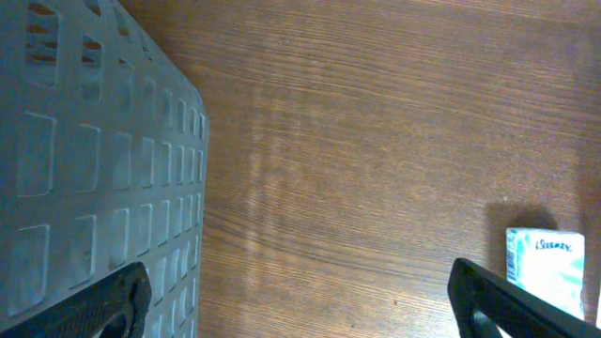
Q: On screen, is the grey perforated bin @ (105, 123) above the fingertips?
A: Yes
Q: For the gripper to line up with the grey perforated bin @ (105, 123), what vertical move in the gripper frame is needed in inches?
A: up by 1.3
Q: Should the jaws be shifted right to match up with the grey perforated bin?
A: No
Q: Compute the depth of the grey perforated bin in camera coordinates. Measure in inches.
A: 5.2
